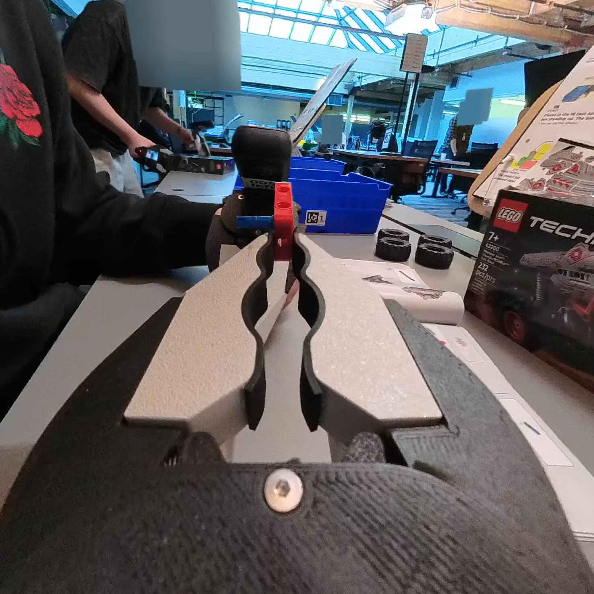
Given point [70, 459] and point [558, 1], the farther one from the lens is point [558, 1].
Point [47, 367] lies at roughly 23.6 centimetres from the camera.
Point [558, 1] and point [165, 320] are 757.7 centimetres apart.
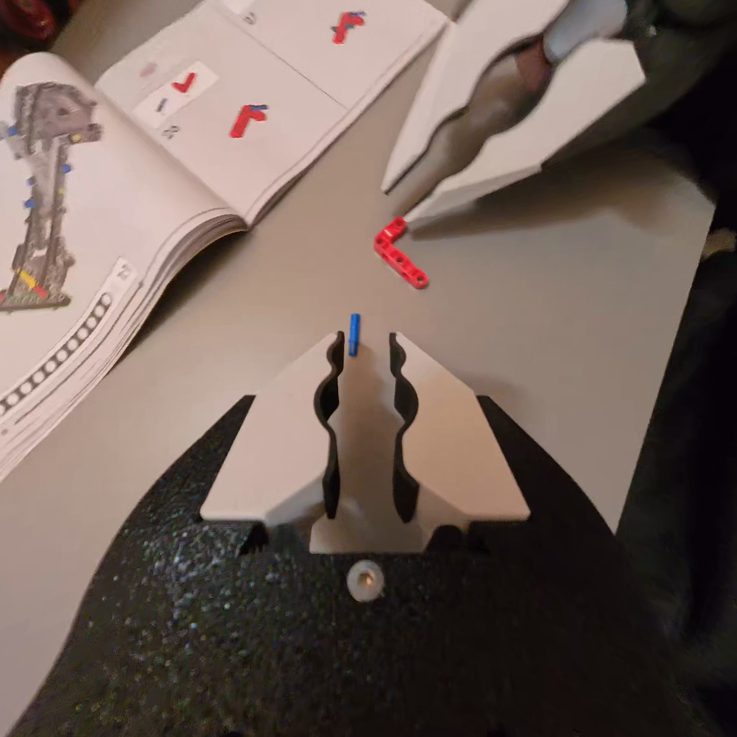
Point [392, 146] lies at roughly 19.4 centimetres from the camera.
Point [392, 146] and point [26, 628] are 32.6 centimetres apart.
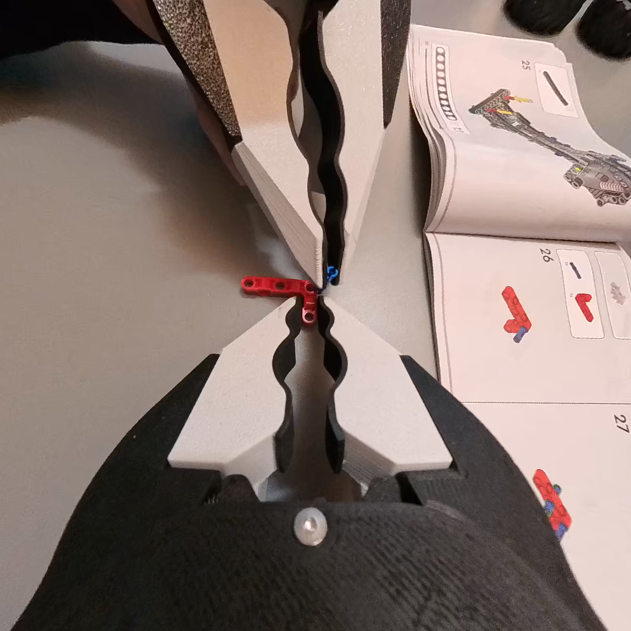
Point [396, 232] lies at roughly 17.7 centimetres from the camera.
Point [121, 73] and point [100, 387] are 20.1 centimetres apart.
